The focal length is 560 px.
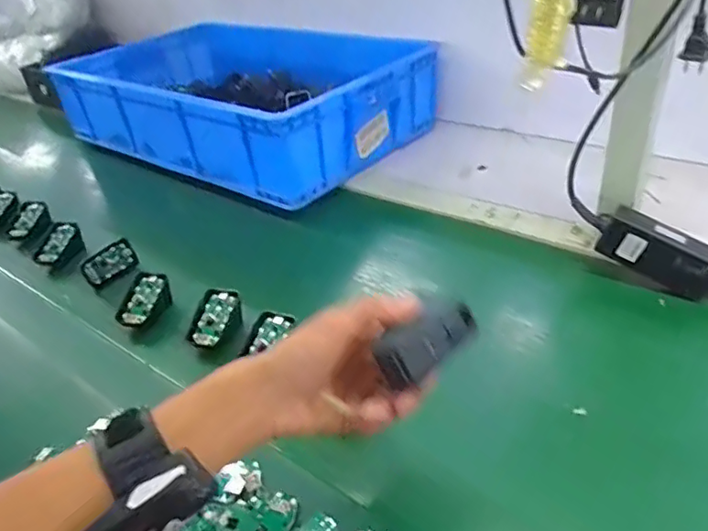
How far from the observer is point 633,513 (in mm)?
627

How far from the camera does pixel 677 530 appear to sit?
606 mm

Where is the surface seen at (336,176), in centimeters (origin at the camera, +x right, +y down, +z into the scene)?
(-2.6, -13.4, 84.8)

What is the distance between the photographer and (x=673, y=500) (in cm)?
61.1

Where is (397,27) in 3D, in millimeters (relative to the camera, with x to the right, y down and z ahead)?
(137, -743, 1754)

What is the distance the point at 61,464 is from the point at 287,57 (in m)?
1.324

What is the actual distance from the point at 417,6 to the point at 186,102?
3.620 feet

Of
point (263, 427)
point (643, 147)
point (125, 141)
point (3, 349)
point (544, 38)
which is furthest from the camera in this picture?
point (125, 141)

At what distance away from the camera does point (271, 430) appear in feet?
1.158

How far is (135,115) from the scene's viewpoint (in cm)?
93.4

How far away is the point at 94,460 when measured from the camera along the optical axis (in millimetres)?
318

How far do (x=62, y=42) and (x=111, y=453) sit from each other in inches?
62.29

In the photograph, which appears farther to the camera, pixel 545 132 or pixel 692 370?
pixel 545 132

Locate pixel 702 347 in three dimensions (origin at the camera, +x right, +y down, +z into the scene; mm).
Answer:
(373, 88, 602)

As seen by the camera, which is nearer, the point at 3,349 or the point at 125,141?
the point at 3,349

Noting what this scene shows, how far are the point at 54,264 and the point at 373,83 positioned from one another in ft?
1.707

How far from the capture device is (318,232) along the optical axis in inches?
35.60

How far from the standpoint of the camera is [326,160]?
813 mm

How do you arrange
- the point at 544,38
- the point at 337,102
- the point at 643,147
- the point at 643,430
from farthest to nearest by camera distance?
1. the point at 337,102
2. the point at 643,430
3. the point at 643,147
4. the point at 544,38

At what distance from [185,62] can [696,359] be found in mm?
1149

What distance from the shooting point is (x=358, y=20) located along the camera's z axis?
5.464 feet

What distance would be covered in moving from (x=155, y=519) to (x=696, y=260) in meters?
0.535

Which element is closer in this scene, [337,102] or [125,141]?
[337,102]
